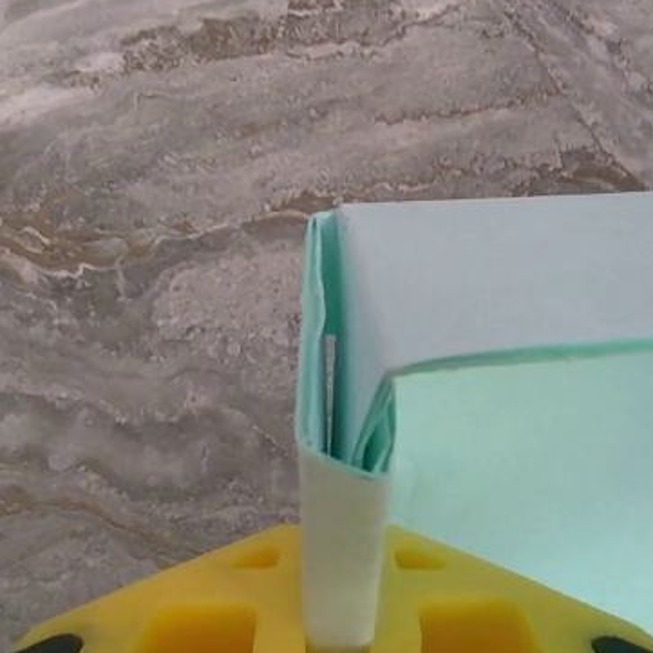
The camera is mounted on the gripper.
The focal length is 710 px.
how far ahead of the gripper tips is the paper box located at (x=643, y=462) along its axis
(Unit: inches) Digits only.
0.7
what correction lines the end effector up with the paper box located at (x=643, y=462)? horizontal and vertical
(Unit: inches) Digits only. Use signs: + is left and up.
[-1.8, 0.1]
